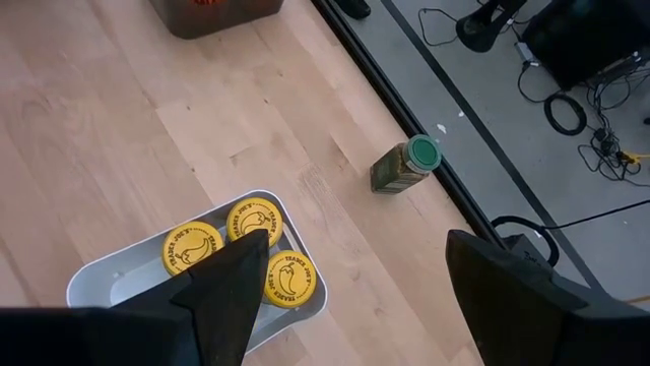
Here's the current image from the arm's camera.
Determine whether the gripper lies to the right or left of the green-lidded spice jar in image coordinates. Left.
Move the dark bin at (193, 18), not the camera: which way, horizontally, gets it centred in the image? Right.
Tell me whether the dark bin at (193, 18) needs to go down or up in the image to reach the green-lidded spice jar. Down.
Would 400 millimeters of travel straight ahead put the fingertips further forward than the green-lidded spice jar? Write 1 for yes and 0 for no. 1
